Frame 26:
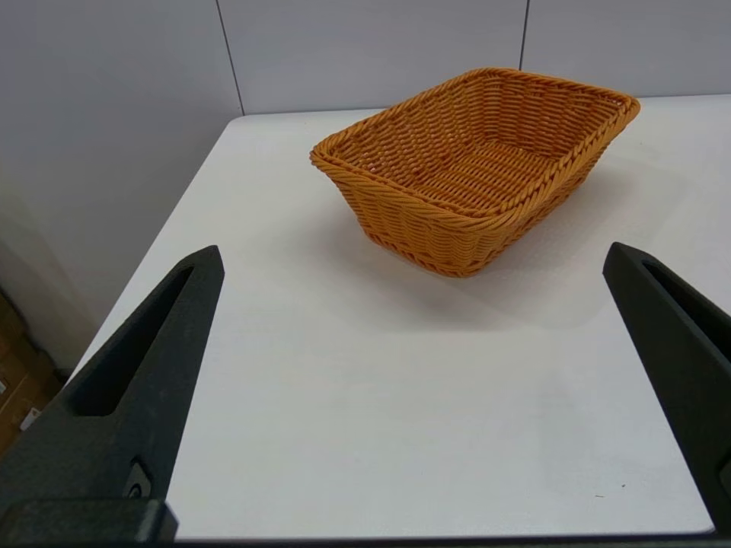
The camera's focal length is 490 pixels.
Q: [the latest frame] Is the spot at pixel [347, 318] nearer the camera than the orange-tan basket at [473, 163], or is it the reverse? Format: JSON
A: {"answer": "spot at pixel [347, 318]"}
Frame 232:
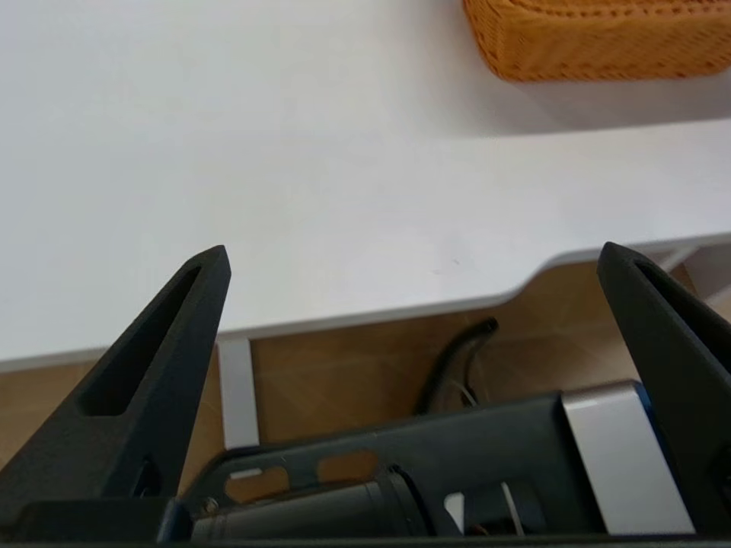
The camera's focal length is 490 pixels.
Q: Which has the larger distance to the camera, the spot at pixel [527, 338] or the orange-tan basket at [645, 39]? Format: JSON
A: {"answer": "spot at pixel [527, 338]"}
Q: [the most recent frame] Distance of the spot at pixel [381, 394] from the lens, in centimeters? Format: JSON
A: {"answer_cm": 89.3}
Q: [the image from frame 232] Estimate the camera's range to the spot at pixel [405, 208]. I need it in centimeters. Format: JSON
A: {"answer_cm": 35.2}
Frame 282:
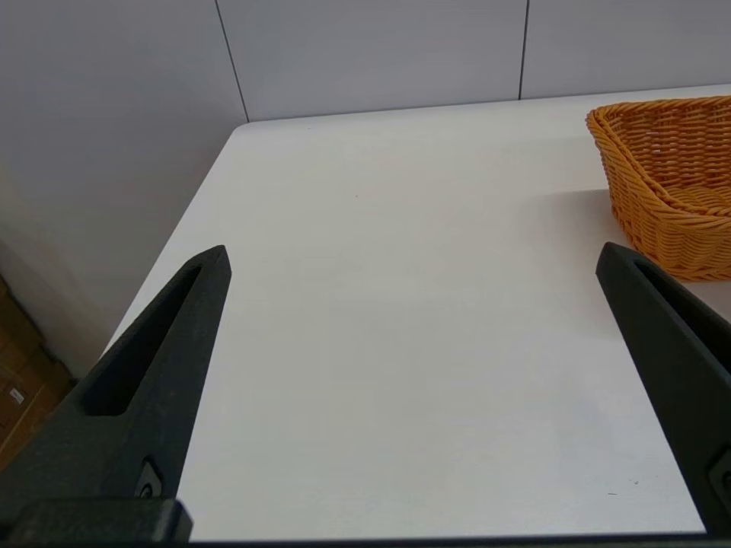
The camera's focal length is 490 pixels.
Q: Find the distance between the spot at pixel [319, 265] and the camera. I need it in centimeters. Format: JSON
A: {"answer_cm": 45.4}
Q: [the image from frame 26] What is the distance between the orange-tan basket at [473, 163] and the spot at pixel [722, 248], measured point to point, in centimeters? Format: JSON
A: {"answer_cm": 25.6}
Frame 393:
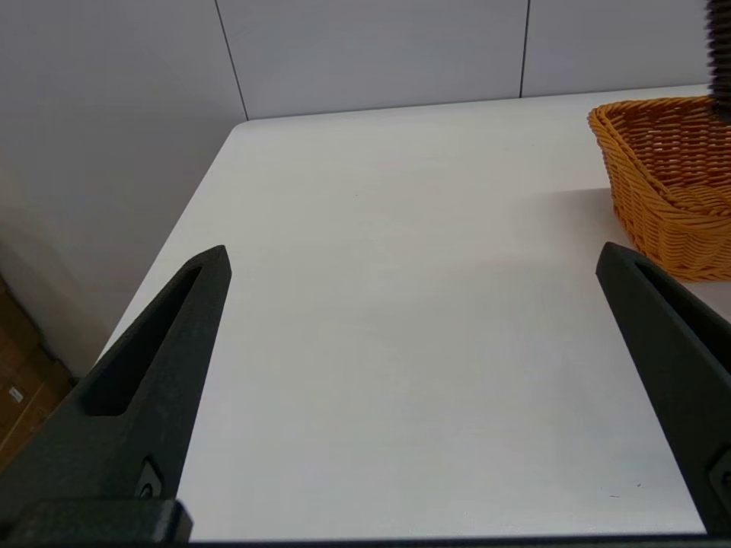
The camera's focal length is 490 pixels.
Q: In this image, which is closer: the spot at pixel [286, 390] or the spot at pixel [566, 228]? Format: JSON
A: {"answer": "spot at pixel [286, 390]"}
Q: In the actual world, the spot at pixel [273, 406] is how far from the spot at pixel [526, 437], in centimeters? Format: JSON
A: {"answer_cm": 17.0}
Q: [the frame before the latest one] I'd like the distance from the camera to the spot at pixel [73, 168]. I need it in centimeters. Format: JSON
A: {"answer_cm": 75.6}
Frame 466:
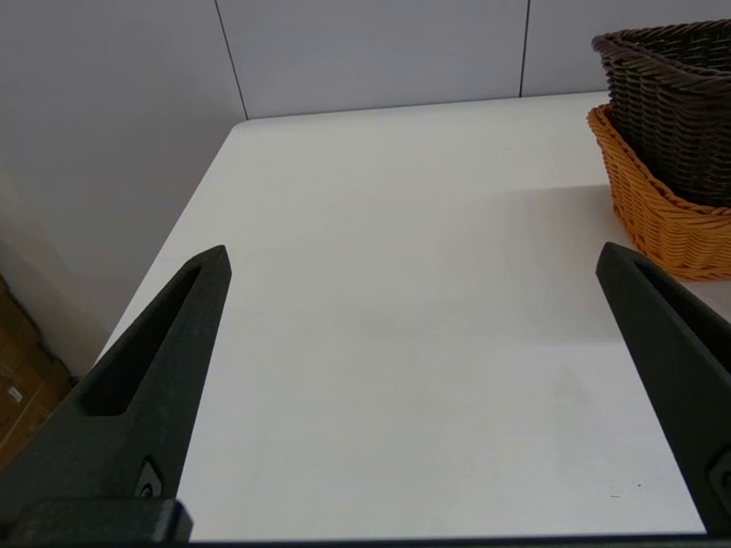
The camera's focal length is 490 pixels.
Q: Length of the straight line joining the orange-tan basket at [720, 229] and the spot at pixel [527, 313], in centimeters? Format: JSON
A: {"answer_cm": 14.4}
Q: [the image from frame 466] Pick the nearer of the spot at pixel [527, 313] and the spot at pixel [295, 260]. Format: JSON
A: {"answer": "spot at pixel [527, 313]"}
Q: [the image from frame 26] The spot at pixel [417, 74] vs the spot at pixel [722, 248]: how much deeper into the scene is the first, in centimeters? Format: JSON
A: {"answer_cm": 24.1}
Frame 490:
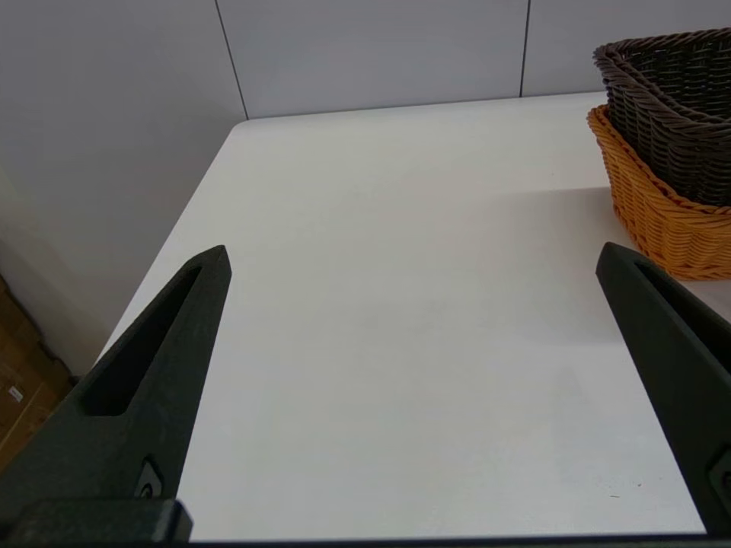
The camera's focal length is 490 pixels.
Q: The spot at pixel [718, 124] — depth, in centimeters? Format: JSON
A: {"answer_cm": 30.5}
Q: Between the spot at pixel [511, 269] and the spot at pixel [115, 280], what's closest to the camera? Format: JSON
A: {"answer": "spot at pixel [511, 269]"}
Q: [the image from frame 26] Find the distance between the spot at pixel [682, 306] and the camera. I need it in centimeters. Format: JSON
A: {"answer_cm": 9.6}
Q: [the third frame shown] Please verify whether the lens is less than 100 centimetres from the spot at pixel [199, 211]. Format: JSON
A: {"answer": true}
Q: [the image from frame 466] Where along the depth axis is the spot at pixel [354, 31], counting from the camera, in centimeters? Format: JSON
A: {"answer_cm": 64.1}
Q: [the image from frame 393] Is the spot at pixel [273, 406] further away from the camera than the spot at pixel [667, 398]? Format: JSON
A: {"answer": true}
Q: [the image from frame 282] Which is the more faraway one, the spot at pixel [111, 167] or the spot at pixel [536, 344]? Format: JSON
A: {"answer": "spot at pixel [111, 167]"}
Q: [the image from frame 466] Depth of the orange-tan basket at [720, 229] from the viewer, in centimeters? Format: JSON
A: {"answer_cm": 32.6}
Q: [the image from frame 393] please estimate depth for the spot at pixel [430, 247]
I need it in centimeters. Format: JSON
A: {"answer_cm": 45.8}
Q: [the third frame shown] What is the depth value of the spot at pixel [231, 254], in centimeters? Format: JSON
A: {"answer_cm": 47.6}
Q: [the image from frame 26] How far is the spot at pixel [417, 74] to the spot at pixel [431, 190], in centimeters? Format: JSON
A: {"answer_cm": 24.9}
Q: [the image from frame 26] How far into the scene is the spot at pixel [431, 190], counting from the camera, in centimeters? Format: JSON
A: {"answer_cm": 51.3}
